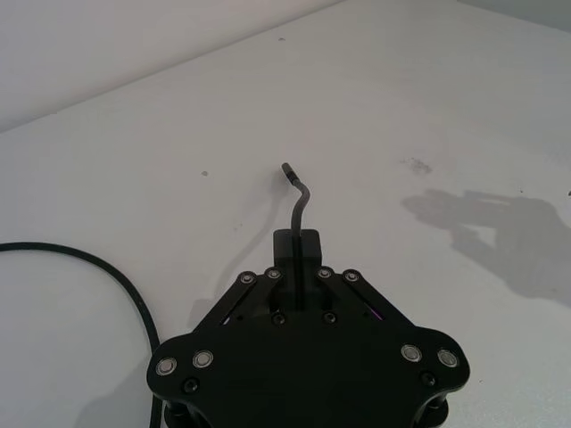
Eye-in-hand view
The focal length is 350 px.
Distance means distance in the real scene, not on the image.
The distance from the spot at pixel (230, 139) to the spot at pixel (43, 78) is 177 mm.
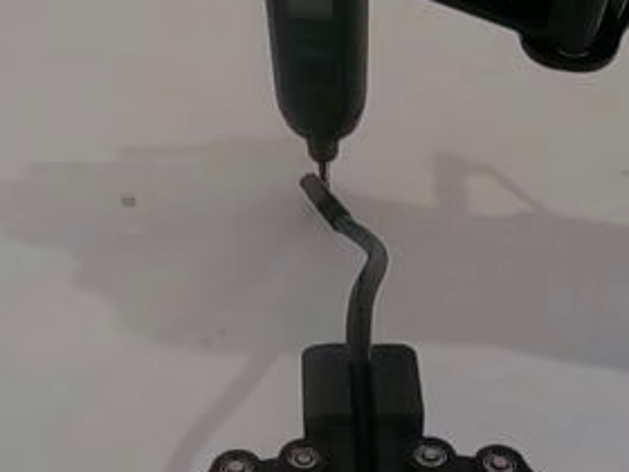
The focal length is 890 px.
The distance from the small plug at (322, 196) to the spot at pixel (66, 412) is 113 mm.
